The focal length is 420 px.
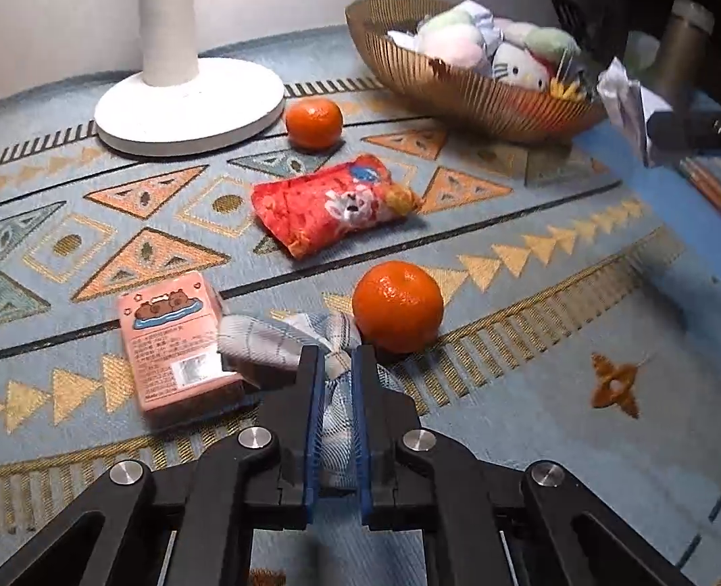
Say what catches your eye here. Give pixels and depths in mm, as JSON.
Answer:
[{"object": "white desk lamp", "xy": [167, 23], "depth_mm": 248}, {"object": "red snack bag", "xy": [330, 205], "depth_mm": 209}, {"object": "tangerine", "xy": [398, 307], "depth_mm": 165}, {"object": "pink card box", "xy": [175, 340], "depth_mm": 149}, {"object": "blue-white checked cloth", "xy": [271, 336], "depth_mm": 145}]

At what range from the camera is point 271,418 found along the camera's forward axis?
90 millimetres

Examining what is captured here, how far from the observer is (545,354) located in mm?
195

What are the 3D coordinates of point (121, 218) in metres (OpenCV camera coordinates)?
(-0.140, -0.041, 0.213)

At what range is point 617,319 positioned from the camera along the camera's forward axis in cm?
21.6

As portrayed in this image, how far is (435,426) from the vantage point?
0.541 ft

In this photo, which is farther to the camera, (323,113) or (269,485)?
(323,113)

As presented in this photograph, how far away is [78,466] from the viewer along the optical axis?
12.7 centimetres

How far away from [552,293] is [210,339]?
183 millimetres

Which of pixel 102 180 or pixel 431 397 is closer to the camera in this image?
pixel 431 397

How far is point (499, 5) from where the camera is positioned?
44.4 cm

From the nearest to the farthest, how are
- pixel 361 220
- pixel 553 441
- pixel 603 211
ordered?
pixel 553 441, pixel 361 220, pixel 603 211

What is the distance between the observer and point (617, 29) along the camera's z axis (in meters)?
0.396

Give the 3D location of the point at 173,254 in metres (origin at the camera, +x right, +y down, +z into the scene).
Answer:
(-0.098, -0.019, 0.203)

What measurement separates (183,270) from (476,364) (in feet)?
0.493

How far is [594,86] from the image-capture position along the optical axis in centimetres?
32.9

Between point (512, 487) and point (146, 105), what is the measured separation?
331mm

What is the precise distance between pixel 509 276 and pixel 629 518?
148 millimetres
